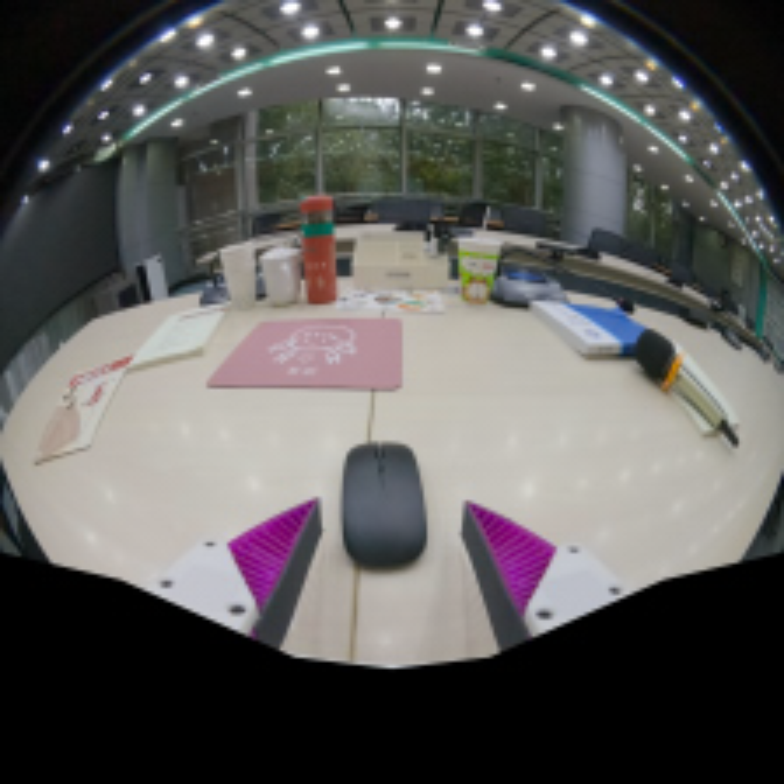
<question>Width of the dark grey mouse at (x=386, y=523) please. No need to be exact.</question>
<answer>2 inches</answer>
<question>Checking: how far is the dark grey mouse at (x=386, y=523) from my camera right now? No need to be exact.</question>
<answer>7 inches</answer>
